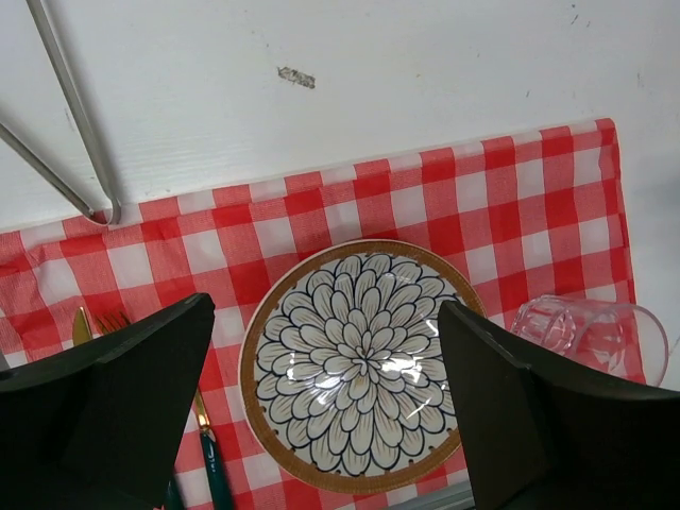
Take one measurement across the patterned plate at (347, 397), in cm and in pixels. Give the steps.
True span ≈ 20.0 cm
Edges: (334, 489), (378, 241)
Apparent span = √((378 − 334)² + (489 − 241)²) = 252 px
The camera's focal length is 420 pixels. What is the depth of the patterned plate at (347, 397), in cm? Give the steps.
Distance from the camera = focal length × true span ÷ apparent span = 420 × 20.0 ÷ 252 = 33.3 cm
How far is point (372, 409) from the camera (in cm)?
35.7
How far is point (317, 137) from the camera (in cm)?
34.0
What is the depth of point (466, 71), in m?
0.36
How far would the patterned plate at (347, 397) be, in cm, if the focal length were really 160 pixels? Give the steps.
Distance from the camera = focal length × true span ÷ apparent span = 160 × 20.0 ÷ 252 = 12.7 cm
